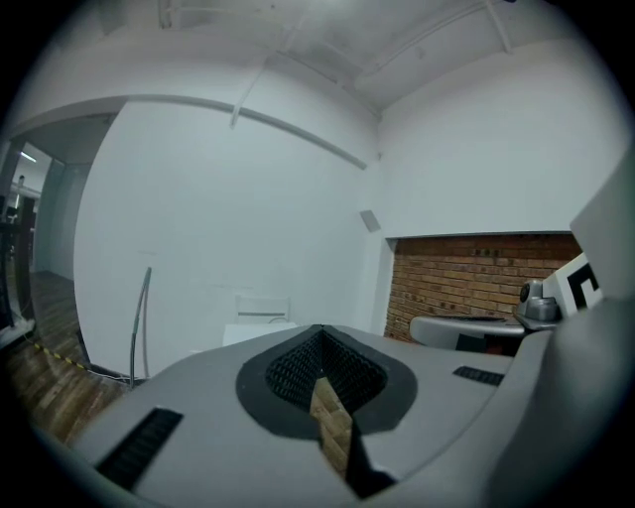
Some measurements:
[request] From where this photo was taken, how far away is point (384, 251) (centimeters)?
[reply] Around 130.0 cm
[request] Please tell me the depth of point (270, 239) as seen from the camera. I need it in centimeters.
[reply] Around 95.4 cm
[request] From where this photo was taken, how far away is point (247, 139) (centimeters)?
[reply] Around 83.7 cm
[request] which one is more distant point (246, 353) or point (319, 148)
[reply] Point (319, 148)
